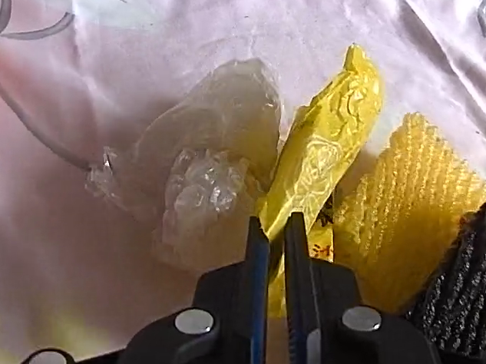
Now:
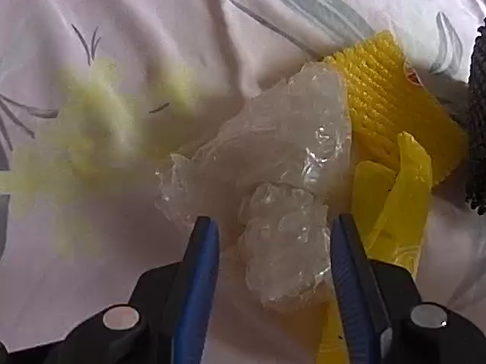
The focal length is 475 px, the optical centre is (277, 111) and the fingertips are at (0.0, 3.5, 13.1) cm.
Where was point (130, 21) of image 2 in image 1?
[2, 239]
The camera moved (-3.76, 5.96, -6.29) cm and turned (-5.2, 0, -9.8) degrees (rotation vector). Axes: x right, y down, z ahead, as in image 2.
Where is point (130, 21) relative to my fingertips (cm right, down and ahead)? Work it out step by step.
Match in image 1: (2, 239)
Lens distortion: too large to triangulate
Depth: about 21.8 cm
Right of the camera: about -7.1 cm
Down from the camera: about -4.3 cm
From the fingertips = (right, down, depth) - fingertips = (-7.1, -4.3, 21.8) - (0.0, 3.5, 13.1) = (-7.1, -7.8, 8.7) cm
Between the fingers? no
